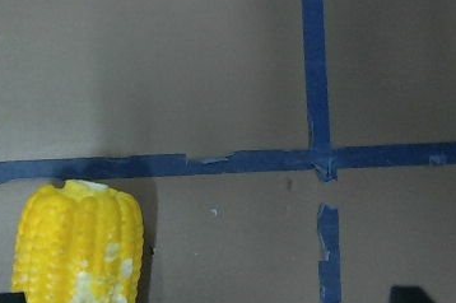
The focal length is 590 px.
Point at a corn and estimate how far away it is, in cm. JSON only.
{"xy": [79, 242], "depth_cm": 21.3}
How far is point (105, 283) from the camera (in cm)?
21.6
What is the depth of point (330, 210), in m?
0.248
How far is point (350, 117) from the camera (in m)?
0.249
